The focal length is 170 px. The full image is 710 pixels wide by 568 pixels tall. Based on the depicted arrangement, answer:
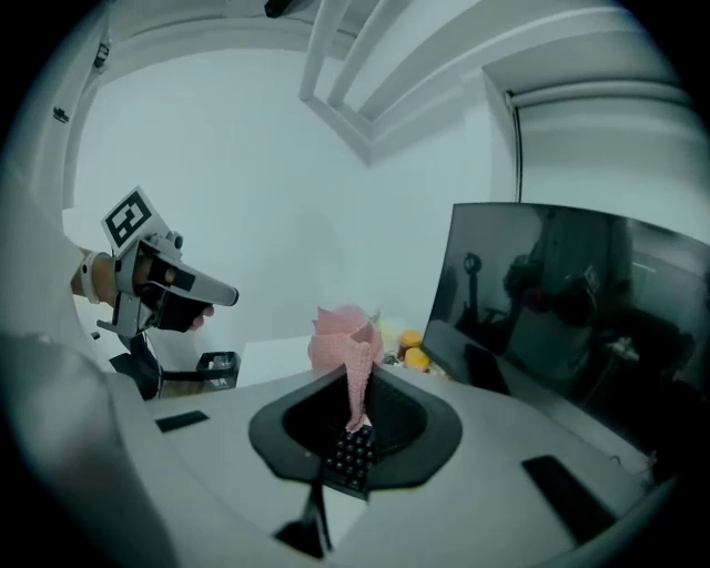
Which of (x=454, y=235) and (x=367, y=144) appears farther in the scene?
(x=367, y=144)

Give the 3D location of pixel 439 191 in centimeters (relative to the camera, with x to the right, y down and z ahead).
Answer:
(30.7, -34.3, 54.6)

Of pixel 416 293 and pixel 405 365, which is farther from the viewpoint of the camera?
pixel 416 293

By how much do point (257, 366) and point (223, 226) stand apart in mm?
847

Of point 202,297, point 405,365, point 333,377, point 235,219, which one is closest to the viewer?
point 333,377

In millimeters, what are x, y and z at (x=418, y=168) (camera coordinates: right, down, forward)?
(267, -502, 627)

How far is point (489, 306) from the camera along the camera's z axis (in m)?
0.258

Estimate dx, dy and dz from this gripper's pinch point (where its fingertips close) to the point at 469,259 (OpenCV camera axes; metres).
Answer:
(0.230, -0.101, 0.189)

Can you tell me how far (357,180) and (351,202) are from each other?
16.3 cm

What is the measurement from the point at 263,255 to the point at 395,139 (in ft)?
3.357

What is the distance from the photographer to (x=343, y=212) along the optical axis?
1062 millimetres

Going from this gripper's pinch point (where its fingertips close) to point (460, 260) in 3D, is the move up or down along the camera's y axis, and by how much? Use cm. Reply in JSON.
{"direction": "up", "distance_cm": 10.0}

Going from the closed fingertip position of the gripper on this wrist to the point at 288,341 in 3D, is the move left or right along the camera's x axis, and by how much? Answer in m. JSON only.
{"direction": "left", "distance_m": 0.244}

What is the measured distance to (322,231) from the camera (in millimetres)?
1048

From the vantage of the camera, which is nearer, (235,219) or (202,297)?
(202,297)

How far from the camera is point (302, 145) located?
83.6 cm

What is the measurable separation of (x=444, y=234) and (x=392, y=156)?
1.912ft

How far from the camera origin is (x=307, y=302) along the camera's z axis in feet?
3.734

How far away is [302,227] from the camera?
3.270 feet

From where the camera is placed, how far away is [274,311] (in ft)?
3.501

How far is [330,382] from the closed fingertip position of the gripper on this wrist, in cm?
2.8

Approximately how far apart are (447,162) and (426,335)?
603 millimetres

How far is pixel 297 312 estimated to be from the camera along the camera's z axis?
3.714 ft

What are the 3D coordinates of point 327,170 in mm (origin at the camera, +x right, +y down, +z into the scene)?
(-189, -717, 944)

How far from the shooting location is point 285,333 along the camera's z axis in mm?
1138

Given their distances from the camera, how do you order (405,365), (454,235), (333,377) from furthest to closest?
(405,365), (454,235), (333,377)

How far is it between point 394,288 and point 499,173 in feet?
2.129
